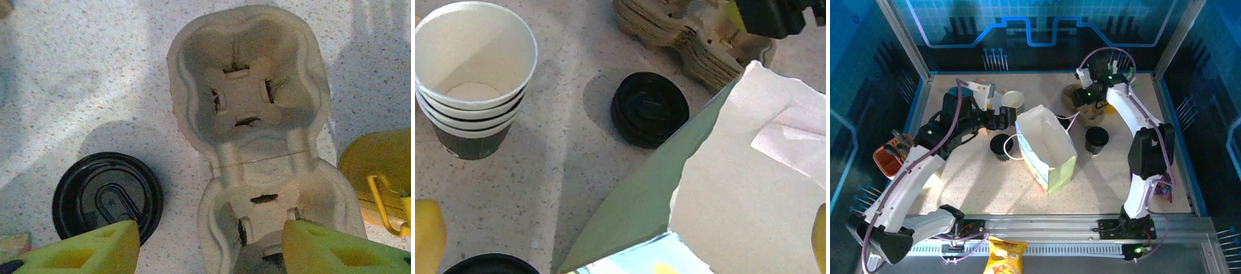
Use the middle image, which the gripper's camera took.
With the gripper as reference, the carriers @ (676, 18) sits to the right.
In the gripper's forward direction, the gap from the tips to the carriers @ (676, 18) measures 41 cm.
